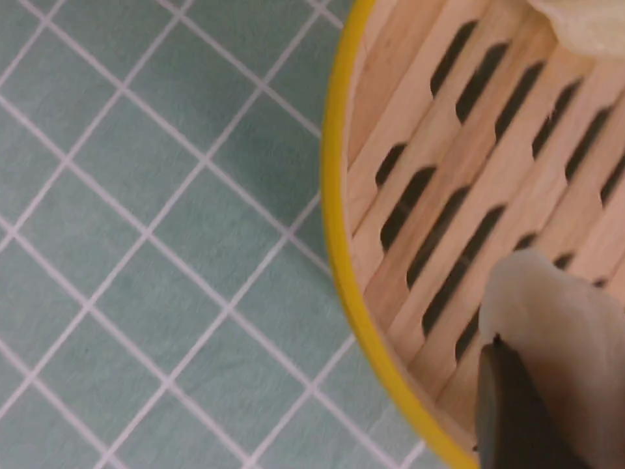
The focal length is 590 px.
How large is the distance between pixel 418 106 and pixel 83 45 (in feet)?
0.529

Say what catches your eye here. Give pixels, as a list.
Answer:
- pale dumpling [556,305]

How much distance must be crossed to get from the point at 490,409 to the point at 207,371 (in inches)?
7.55

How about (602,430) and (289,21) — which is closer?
(602,430)

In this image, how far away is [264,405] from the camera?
25.6cm

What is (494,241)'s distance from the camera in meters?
0.218

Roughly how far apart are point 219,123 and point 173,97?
0.081 feet

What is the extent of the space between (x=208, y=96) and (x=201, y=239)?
64 mm

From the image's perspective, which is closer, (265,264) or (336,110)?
(336,110)

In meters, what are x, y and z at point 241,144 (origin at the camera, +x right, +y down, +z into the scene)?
(-0.031, -0.040, 0.265)

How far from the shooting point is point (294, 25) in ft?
0.865

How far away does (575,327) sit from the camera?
0.351ft

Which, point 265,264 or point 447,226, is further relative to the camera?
point 265,264

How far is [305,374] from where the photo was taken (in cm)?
25.4

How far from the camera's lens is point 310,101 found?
0.260m

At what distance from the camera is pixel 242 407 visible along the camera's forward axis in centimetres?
25.8

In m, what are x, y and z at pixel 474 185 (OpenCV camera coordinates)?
(0.061, -0.018, 0.220)

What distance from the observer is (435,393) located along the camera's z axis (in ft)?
0.710
